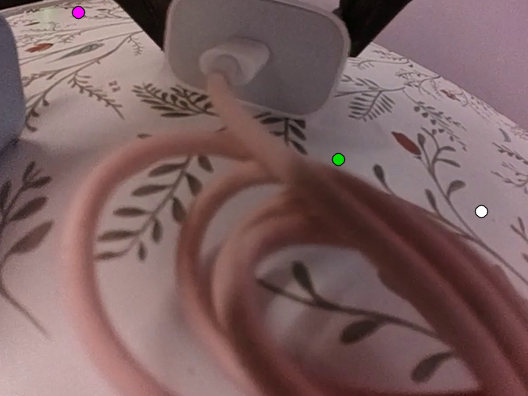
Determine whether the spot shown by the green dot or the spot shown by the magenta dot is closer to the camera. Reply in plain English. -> The spot shown by the green dot.
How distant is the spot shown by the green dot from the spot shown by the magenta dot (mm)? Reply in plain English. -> About 175 millimeters, straight-line.
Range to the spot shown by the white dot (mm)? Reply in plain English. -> The camera is 63 millimeters from the spot shown by the white dot.
